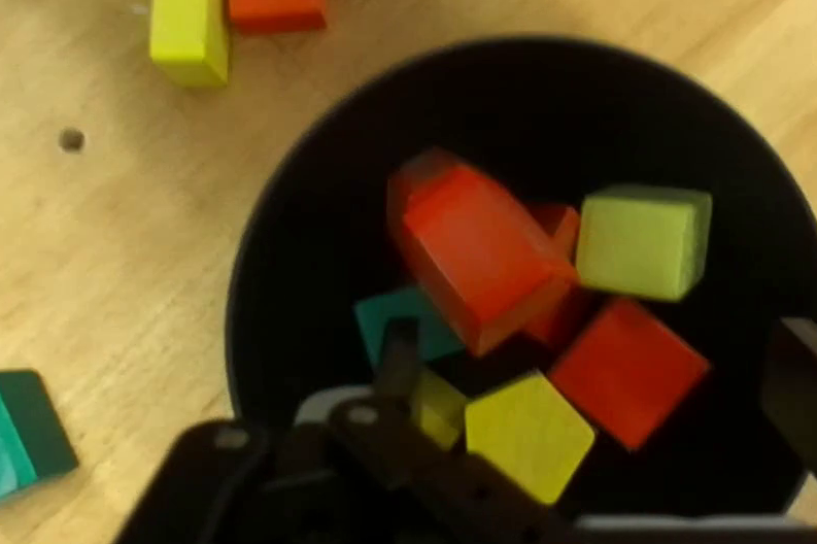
Along the viewing direction, how far away is the yellow block at <189, 30> in metres? 0.254 meters
is the red block at <627, 372> thinner than 0.02 meters across
(yes/no) No
I'd like to know the distance between the yellow block at <189, 30> and the red block at <627, 372>. In metres, please. 0.184 meters
